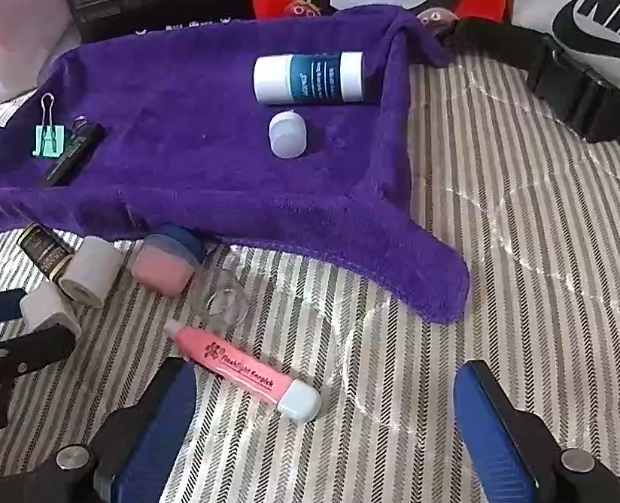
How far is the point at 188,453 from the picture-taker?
188mm

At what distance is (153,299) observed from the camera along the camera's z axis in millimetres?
244

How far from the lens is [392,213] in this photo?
0.207 metres

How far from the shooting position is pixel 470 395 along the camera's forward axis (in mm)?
101

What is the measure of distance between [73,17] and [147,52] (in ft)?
0.433

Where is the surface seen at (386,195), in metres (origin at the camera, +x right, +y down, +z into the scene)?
(0.036, -0.026, 0.214)

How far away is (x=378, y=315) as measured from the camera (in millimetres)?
217

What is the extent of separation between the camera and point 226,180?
0.933 ft

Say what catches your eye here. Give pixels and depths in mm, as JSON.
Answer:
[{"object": "pink highlighter", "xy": [241, 368], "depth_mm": 200}, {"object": "striped bed cover", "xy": [618, 338], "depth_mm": 186}]

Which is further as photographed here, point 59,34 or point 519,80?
point 59,34

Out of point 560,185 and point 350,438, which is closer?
point 350,438

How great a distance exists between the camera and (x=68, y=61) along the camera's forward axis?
38.7 centimetres

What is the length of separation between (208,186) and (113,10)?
279 mm

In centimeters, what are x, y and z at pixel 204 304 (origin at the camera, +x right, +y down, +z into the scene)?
(-5.5, 2.8, 23.6)

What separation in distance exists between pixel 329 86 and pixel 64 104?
26.3 cm

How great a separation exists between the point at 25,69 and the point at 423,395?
0.511 m

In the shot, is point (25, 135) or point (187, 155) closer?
point (187, 155)

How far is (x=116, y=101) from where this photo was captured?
373 mm
